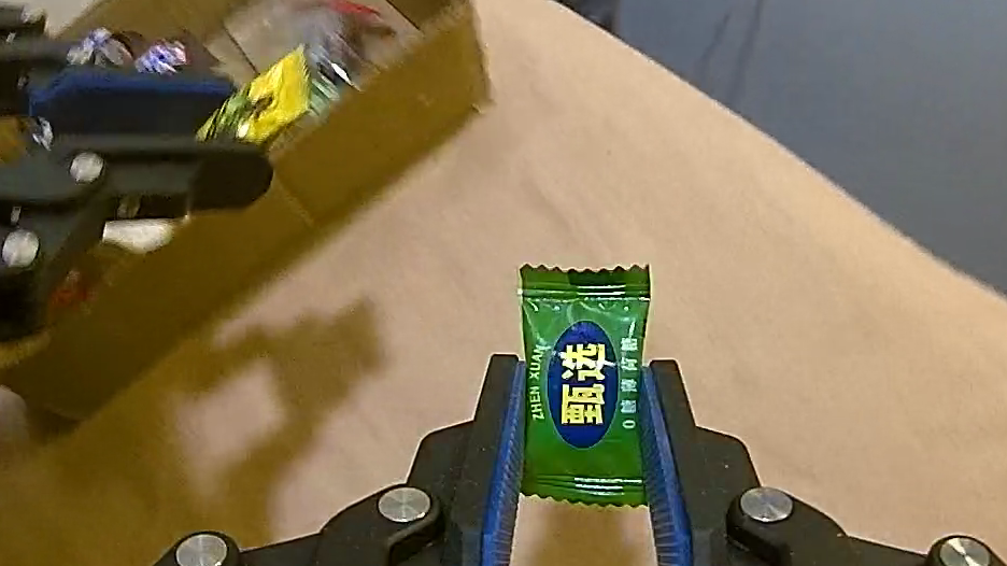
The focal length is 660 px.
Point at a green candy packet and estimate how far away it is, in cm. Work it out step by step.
Location: (584, 320)
Opposite edges: (585, 271), (585, 503)
Size in pixels = 503 - 271 = 232 px
True size ≈ 4.5 cm
Depth = focal length × true size / size in pixels = 660 × 4.5 / 232 = 12.8 cm
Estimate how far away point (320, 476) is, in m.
0.231
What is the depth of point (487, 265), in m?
0.271
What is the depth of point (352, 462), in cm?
23.4
